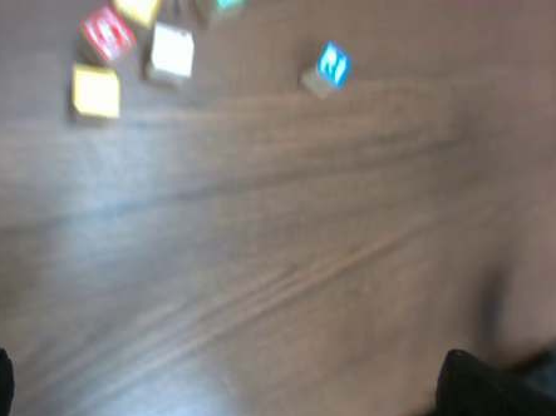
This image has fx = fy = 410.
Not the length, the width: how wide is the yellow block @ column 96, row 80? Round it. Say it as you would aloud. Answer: three centimetres
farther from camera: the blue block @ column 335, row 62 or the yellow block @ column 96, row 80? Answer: the blue block
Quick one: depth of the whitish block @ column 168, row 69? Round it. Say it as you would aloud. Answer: thirty-two centimetres
